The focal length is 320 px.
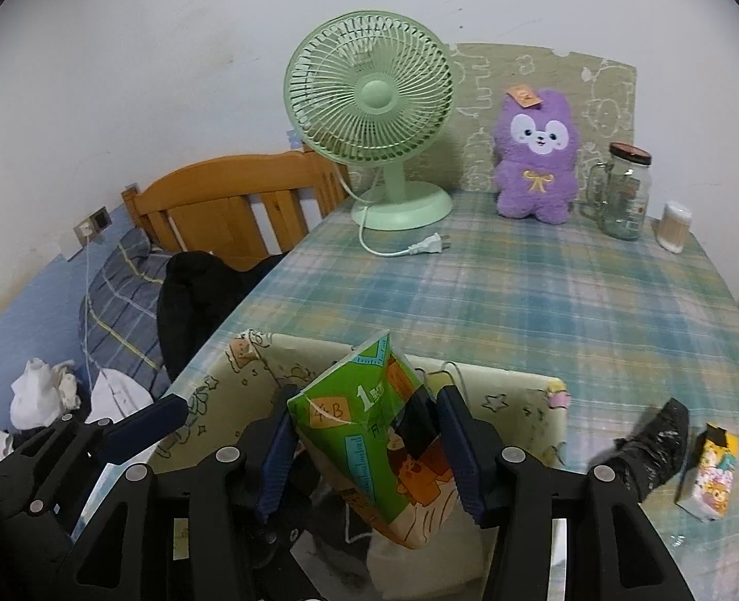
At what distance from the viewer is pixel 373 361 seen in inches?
4.59

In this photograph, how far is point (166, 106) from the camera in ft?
2.097

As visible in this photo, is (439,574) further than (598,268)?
No

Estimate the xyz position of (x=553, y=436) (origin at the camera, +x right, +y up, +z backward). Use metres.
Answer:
(0.080, -0.058, -0.112)

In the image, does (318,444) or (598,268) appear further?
(598,268)

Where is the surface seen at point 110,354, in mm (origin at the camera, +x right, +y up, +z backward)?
(-724, -141, -667)

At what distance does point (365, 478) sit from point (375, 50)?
402 millimetres

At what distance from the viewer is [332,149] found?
15.04 inches

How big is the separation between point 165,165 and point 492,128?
2.995 ft

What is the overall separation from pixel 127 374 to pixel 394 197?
2.532 feet

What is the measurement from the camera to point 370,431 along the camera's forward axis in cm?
10.0

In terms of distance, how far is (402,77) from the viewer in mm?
309

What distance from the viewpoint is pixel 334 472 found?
0.325ft

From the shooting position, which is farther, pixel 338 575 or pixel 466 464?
pixel 338 575

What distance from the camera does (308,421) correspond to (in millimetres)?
97

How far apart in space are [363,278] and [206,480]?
0.339m

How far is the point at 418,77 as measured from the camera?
31.1cm

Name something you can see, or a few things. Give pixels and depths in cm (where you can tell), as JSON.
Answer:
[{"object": "green tissue pack", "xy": [367, 423], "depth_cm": 10.1}, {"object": "black sock", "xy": [652, 449]}, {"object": "purple plush", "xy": [535, 152], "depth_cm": 38.5}, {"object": "glass jar", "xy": [623, 191]}, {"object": "green desk fan", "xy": [372, 127], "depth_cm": 34.8}, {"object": "yellow cartoon-print fabric box", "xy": [517, 397], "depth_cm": 14.2}]
